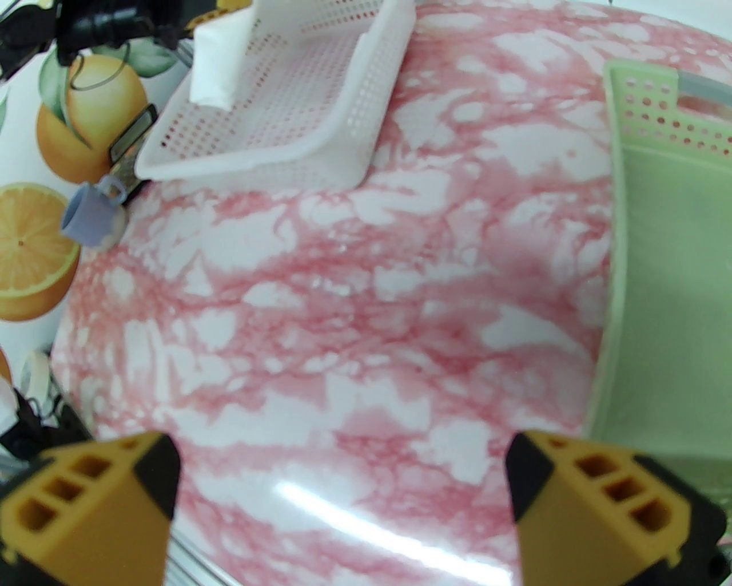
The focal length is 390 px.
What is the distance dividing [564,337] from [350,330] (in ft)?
0.509

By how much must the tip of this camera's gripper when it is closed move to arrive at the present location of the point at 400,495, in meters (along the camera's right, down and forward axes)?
(0.036, 0.098, 0.131)

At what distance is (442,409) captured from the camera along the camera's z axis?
0.233 metres

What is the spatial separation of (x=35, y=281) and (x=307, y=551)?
2.291ft

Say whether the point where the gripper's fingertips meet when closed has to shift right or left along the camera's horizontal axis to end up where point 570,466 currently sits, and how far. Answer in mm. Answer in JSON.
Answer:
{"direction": "right", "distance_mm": 48}

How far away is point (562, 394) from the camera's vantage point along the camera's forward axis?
199mm

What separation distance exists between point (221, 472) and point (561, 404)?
276mm

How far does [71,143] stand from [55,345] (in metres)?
0.395

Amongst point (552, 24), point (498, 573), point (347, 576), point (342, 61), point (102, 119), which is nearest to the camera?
point (498, 573)

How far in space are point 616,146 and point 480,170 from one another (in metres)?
0.135

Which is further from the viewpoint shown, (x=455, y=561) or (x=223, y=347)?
(x=223, y=347)

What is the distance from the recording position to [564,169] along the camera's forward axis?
249 millimetres

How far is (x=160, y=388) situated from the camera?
0.361 meters

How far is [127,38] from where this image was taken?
25.1 cm

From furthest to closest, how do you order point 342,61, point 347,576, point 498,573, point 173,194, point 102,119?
point 102,119
point 173,194
point 342,61
point 347,576
point 498,573

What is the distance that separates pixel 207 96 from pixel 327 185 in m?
0.137

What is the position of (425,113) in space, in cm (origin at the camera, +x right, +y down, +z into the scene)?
(7.8, -15.4, 33.2)

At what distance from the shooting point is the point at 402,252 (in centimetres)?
28.9

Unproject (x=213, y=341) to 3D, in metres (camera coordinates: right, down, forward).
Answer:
(-0.125, 0.062, 0.347)

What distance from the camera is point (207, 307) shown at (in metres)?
0.368

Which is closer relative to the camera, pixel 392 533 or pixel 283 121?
pixel 392 533

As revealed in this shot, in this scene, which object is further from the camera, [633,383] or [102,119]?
[102,119]

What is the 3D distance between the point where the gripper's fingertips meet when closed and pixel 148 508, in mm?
55

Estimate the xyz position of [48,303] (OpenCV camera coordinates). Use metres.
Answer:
(-0.600, 0.056, 0.589)

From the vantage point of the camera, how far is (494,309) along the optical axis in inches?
9.49

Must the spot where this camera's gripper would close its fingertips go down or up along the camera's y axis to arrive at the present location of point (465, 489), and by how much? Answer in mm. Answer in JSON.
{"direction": "down", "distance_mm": 87}

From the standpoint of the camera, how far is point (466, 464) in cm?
21.1
